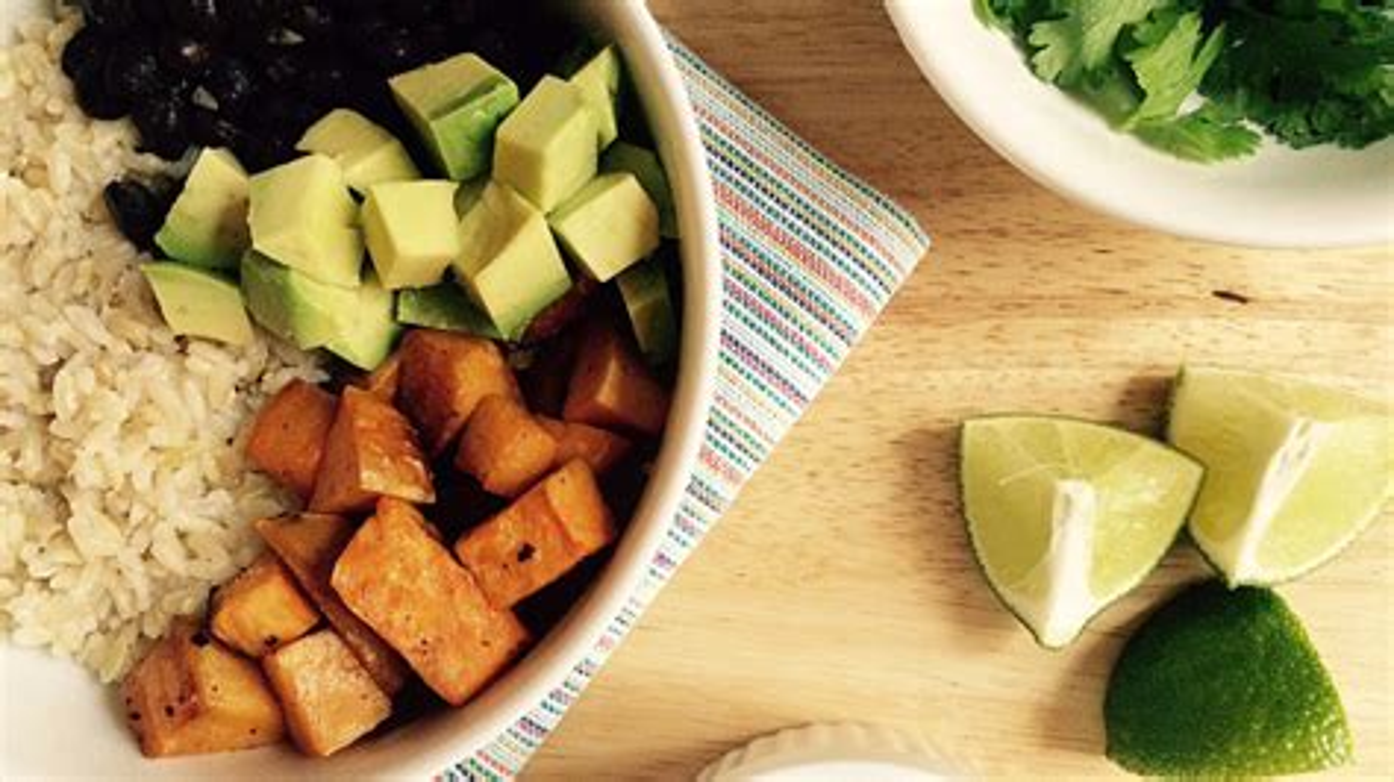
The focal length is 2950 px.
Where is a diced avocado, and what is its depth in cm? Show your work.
Pixel: (510, 260)
Edges: (492, 183), (522, 333)
Size in the image = √((522 − 492)² + (333 − 183)²) = 153 px
True size ≈ 2.6 cm
Distance from the camera = focal length × true size ÷ size in the image = 2950 × 2.6 ÷ 153 = 50.1 cm
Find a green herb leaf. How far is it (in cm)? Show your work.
Pixel: (1201, 136)
Edges: (1133, 130), (1260, 139)
Size in the image = √((1260 − 1133)² + (139 − 130)²) = 127 px
True size ≈ 2.4 cm
Distance from the camera = focal length × true size ÷ size in the image = 2950 × 2.4 ÷ 127 = 55.7 cm
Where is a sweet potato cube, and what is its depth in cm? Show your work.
Pixel: (424, 604)
Edges: (360, 527), (492, 677)
Size in the image = √((492 − 360)² + (677 − 527)²) = 200 px
True size ≈ 3.4 cm
Distance from the camera = focal length × true size ÷ size in the image = 2950 × 3.4 ÷ 200 = 50.1 cm
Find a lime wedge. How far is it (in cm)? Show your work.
Pixel: (1069, 515)
Edges: (969, 518), (1189, 507)
Size in the image = √((1189 − 969)² + (518 − 507)²) = 220 px
True size ≈ 4.4 cm
Distance from the camera = focal length × true size ÷ size in the image = 2950 × 4.4 ÷ 220 = 59.0 cm
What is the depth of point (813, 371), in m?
0.57
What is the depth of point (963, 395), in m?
0.59
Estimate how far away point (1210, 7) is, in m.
0.56
